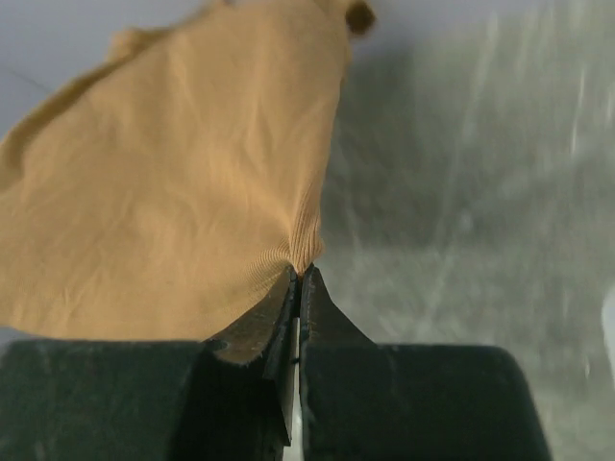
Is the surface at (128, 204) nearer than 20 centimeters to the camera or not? No.
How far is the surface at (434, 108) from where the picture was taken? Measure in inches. ~19.7 inches.
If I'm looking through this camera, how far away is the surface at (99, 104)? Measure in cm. ~36.1 centimeters.
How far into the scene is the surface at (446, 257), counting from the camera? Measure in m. ~0.446 meters.
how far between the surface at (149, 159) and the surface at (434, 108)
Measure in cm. ~36.3 centimeters.
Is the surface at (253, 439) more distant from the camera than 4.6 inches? No.
